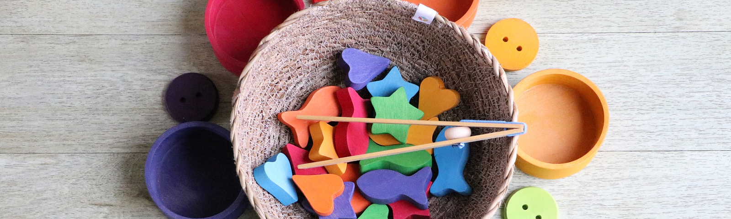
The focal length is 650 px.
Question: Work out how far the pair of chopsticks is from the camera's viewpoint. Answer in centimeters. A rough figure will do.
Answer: 51 cm

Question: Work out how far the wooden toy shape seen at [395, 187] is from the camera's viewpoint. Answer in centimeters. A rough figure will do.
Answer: 56 cm

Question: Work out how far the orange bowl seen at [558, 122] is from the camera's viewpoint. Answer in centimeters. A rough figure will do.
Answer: 62 cm

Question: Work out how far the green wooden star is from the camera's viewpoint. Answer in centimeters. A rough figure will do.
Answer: 58 cm

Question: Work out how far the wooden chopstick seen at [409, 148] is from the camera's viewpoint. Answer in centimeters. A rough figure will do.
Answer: 52 cm

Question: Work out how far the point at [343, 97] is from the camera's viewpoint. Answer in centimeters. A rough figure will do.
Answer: 58 cm

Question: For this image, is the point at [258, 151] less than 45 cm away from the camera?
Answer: No

